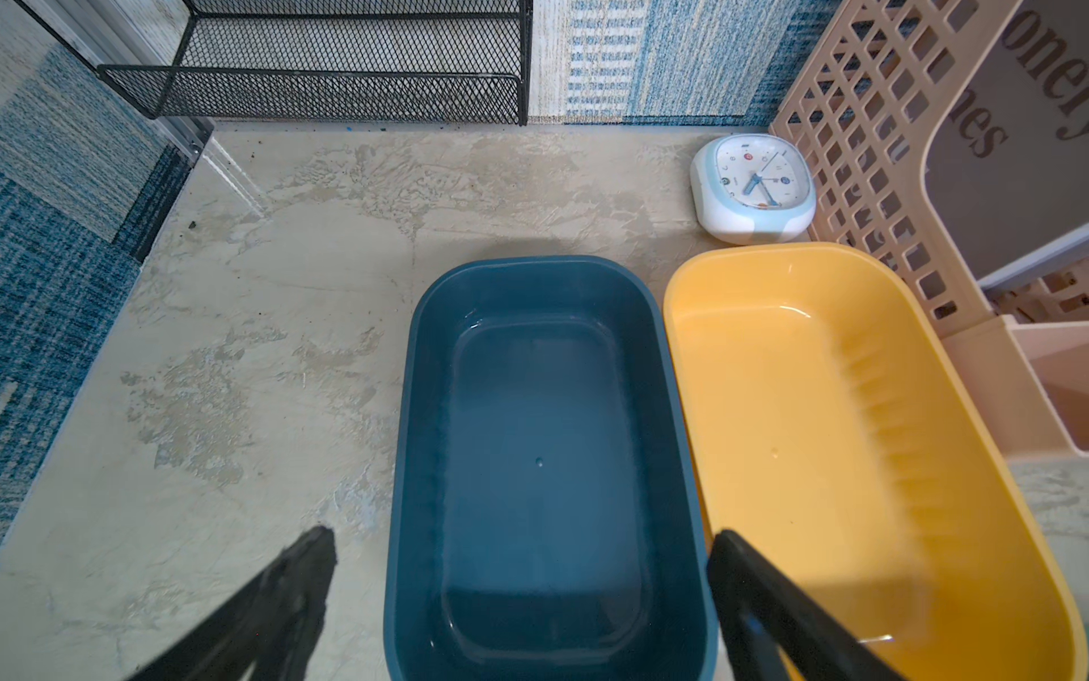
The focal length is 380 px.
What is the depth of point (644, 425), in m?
0.26
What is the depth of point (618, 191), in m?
0.36
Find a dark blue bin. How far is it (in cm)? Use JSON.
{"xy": [546, 573], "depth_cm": 24.3}
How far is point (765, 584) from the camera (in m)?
0.07
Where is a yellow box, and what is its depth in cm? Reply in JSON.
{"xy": [852, 469], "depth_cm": 26.0}
